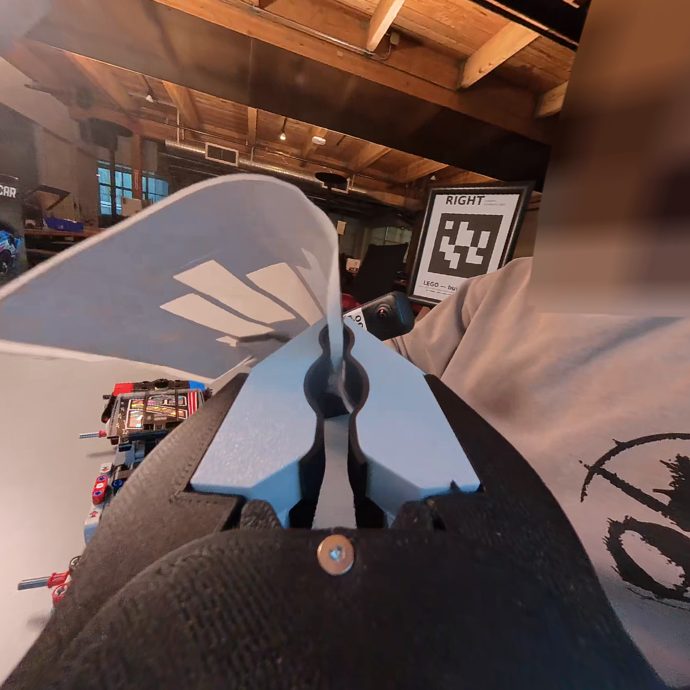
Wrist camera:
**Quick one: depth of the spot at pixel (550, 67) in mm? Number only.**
3518

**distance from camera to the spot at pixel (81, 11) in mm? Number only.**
2917

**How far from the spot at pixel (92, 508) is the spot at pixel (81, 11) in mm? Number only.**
4904

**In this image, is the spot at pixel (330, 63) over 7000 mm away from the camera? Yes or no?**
no

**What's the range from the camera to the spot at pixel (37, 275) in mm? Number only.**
100

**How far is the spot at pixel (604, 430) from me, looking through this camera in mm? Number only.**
251

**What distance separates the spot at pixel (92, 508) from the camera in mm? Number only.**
219

